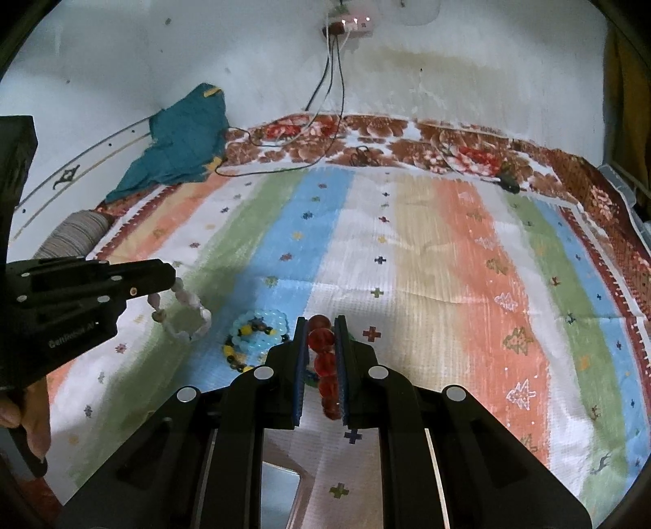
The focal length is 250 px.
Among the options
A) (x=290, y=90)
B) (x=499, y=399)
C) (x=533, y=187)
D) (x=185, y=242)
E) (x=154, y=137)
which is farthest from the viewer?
(x=154, y=137)

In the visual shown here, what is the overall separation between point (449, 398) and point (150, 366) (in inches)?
12.77

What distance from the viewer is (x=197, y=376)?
24.0 centimetres

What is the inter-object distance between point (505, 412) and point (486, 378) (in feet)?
0.160

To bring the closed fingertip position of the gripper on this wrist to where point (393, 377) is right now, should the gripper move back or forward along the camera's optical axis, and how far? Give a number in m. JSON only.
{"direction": "back", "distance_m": 0.055}

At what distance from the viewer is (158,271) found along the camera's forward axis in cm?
13.2

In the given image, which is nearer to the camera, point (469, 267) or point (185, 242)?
point (469, 267)

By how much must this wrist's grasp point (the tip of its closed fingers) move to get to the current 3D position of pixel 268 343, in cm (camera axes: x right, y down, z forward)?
(-6.5, 5.1, 14.2)

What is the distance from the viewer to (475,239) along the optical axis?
0.373 meters

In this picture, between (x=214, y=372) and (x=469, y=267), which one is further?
(x=469, y=267)

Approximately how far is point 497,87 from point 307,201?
80.9 cm

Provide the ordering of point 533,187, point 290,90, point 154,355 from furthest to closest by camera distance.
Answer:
point 290,90 > point 533,187 > point 154,355

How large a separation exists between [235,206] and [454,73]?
2.720ft

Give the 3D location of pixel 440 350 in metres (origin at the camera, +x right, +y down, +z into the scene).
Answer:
(0.126, 0.091, 0.243)

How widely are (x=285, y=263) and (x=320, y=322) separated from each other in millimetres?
242

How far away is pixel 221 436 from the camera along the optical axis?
5.0 cm

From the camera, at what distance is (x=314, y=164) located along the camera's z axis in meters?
0.649

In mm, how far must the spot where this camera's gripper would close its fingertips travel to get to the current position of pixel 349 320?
161

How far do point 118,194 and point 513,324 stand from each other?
1101 millimetres

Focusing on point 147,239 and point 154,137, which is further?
point 154,137

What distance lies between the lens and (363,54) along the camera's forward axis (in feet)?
2.041

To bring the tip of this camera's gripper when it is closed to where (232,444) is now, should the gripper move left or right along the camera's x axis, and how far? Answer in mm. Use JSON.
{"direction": "left", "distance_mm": 24}

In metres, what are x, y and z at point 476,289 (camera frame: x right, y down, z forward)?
(0.206, 0.031, 0.296)

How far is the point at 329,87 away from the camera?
741 millimetres

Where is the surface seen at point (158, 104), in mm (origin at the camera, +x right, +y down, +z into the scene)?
(-843, -817, 854)

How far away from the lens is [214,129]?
2.643 feet

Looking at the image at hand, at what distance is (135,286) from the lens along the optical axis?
11.2 centimetres
